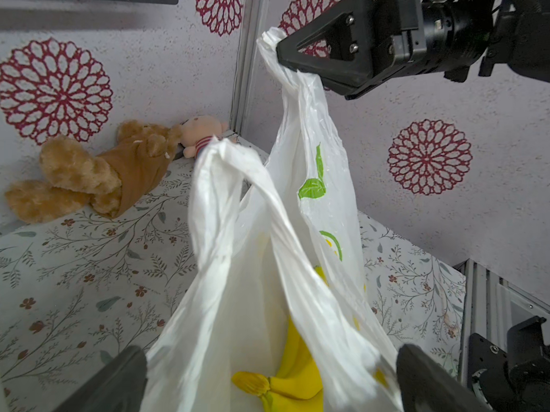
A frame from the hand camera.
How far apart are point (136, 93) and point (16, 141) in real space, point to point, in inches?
8.5
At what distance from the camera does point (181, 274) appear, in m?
0.447
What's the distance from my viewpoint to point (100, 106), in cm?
50.1
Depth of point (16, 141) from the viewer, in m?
0.417
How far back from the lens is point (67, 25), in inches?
16.0
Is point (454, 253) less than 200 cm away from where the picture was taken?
yes
